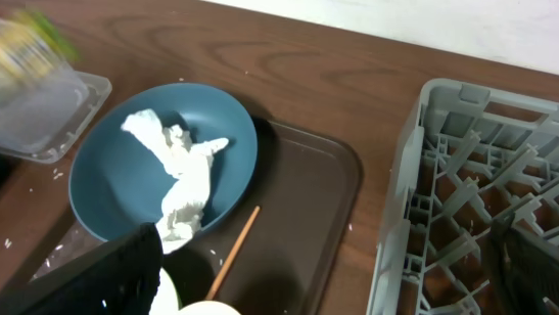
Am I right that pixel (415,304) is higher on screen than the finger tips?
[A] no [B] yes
[A] no
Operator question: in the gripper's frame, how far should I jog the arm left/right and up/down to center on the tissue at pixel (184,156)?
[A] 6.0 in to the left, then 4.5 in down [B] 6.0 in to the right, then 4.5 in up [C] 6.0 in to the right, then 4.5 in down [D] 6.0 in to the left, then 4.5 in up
[A] 6.0 in to the left, then 4.5 in down
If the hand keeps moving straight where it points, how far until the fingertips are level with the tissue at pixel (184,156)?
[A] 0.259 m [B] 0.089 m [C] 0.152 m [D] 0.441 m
[A] 0.259 m
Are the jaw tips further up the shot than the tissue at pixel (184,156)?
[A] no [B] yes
[A] no
